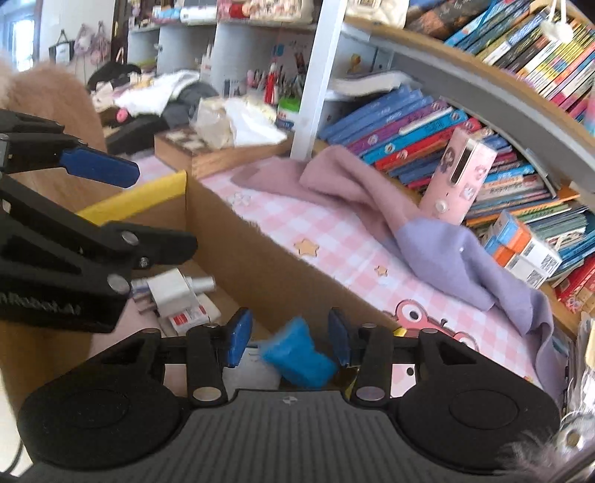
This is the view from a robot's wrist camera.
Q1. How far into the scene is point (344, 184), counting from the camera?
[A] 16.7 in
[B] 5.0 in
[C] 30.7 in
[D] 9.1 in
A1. A

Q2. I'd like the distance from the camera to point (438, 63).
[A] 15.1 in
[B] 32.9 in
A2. A

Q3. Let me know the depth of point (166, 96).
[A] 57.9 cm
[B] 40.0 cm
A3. A

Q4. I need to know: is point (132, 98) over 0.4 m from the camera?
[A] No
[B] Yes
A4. B

